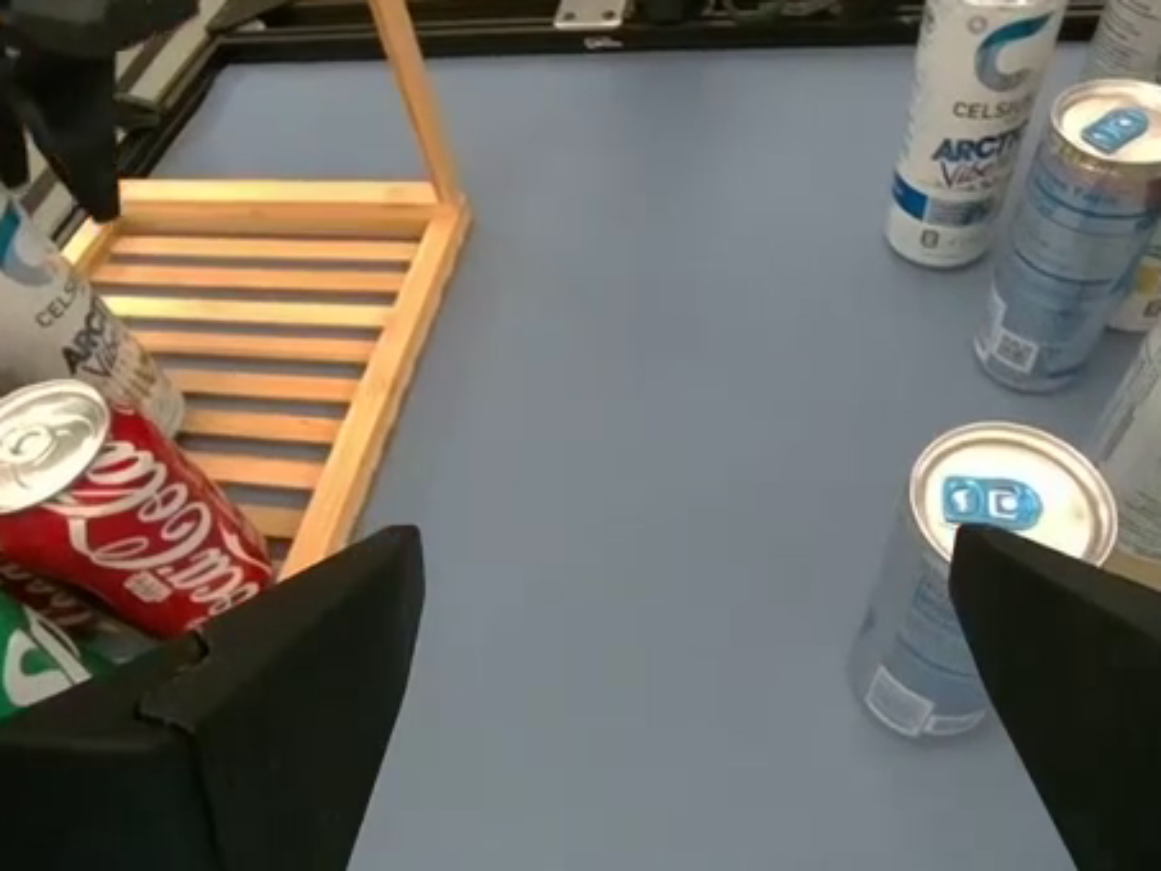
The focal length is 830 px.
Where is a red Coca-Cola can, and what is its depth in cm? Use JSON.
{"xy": [78, 490], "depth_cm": 26.7}
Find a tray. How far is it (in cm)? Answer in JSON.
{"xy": [272, 280], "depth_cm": 49.3}
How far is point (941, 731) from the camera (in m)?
0.293
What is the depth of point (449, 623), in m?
0.358
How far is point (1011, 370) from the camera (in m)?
0.391
